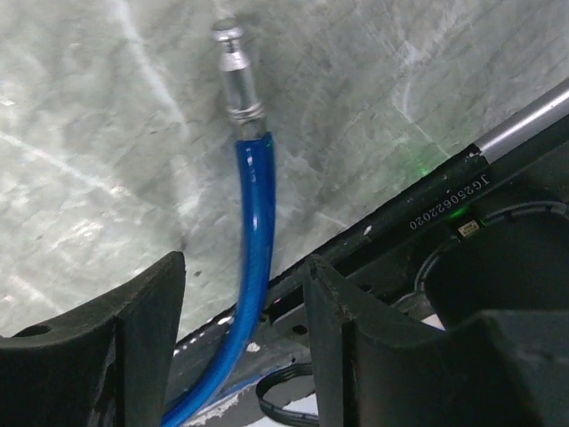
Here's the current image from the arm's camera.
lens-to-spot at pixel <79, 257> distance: 5.7 inches.
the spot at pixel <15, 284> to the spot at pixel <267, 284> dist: 4.0 inches.
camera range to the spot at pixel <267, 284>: 6.5 inches.
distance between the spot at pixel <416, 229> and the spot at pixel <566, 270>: 2.0 inches.
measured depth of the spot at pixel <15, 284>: 5.8 inches.
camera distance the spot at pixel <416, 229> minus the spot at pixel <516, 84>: 1.2 inches.
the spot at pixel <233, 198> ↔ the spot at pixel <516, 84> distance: 4.1 inches.
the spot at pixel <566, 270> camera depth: 5.1 inches.
